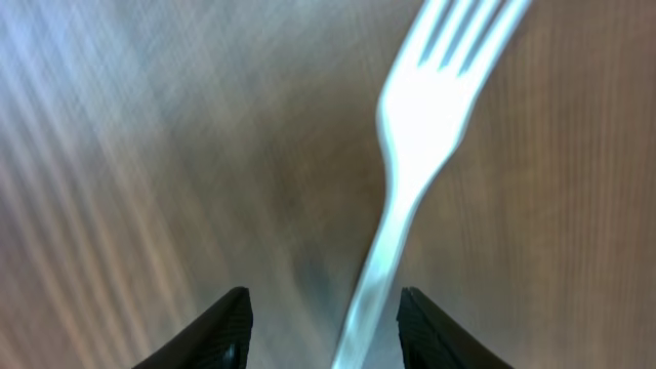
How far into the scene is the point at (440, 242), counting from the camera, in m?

I'd say 0.121 meters.

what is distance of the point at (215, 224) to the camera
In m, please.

Approximately 0.113 meters.

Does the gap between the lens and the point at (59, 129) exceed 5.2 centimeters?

Yes.

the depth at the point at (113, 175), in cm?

The depth is 10.6 centimeters.

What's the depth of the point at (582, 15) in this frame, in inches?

About 4.0 inches.

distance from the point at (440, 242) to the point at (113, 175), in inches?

Looks like 4.5 inches.

